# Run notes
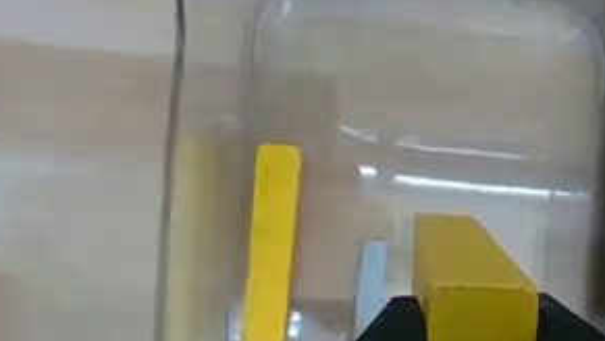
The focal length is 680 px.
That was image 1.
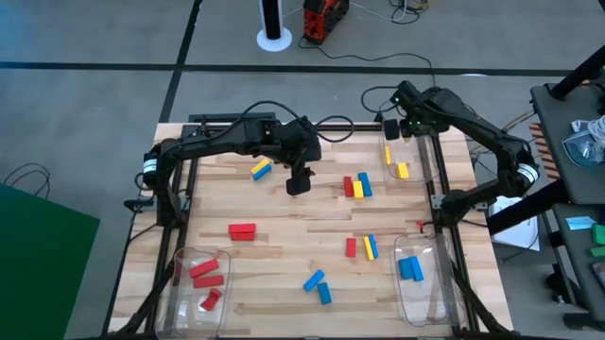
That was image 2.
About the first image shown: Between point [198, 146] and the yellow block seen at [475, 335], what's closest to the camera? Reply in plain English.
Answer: Point [198, 146] and the yellow block seen at [475, 335] differ in depth, and the closer of them is the yellow block seen at [475, 335].
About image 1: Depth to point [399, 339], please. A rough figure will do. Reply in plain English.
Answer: Measured from the camera, point [399, 339] is 8 centimeters away.
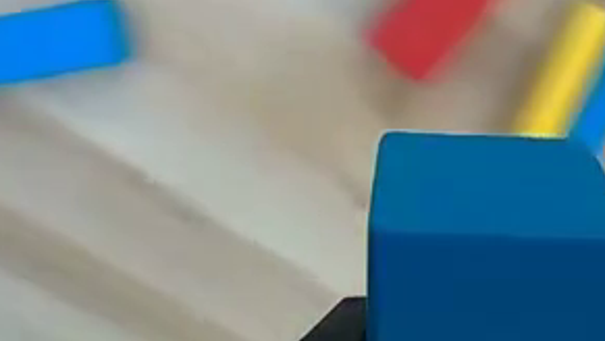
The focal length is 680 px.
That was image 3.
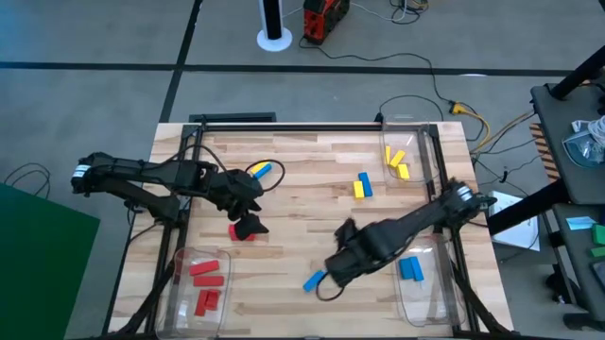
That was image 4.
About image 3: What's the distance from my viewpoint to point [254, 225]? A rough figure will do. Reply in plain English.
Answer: Along the camera's viewing axis, point [254, 225] is 30 centimeters out.
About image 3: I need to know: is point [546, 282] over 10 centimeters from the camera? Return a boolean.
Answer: false
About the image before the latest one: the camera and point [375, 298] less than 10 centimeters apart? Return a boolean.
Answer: true
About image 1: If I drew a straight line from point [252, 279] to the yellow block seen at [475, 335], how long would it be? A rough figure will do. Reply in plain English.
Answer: The straight-line distance between point [252, 279] and the yellow block seen at [475, 335] is 16 centimeters.
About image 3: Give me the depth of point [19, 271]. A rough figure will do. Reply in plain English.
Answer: From the lens, point [19, 271] is about 32 centimeters away.
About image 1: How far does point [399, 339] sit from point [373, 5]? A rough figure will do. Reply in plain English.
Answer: Measured in 3D, the distance from point [373, 5] to point [399, 339] is 21 centimeters.
